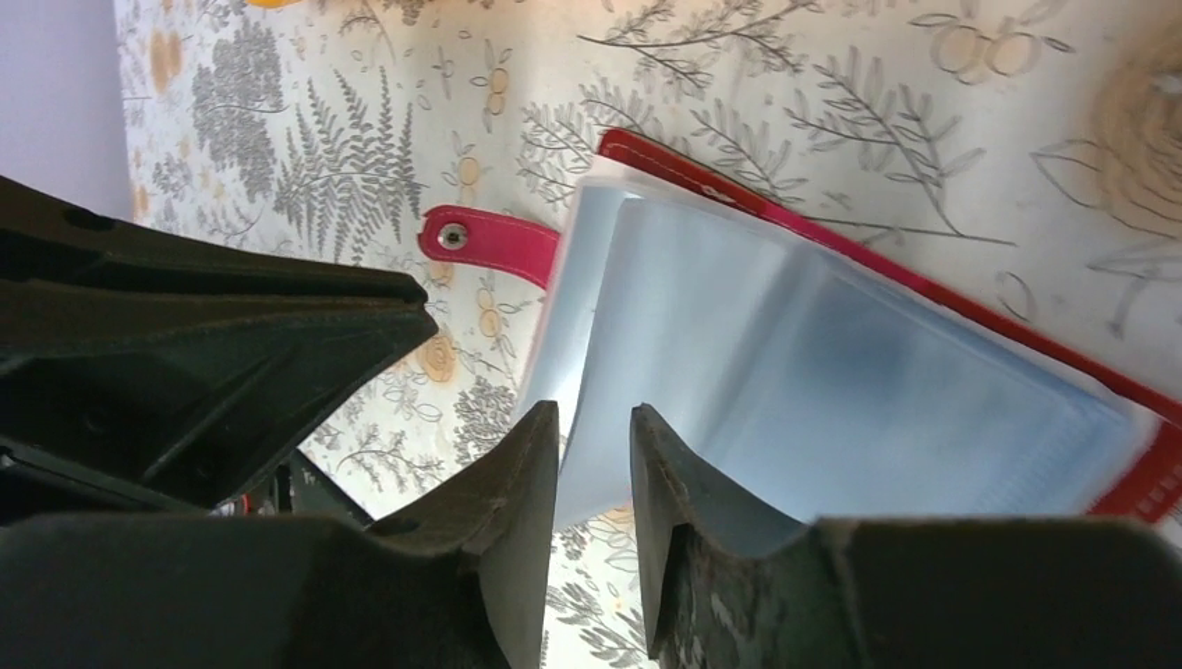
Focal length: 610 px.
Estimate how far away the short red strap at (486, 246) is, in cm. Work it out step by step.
Real span ~ 1.8 cm
Edges: (482, 265), (495, 215)
Apparent span = sqrt((495 - 482)**2 + (265 - 215)**2) = 52 px
Distance from the camera = focal length * real span / apparent span = 610 * 1.8 / 52 = 21.1 cm
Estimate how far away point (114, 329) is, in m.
0.126
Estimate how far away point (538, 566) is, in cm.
10.5
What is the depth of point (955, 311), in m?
0.134
